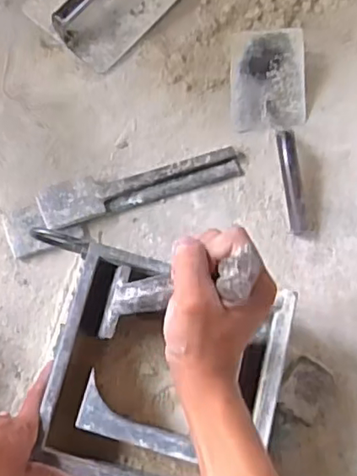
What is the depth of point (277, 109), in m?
0.75
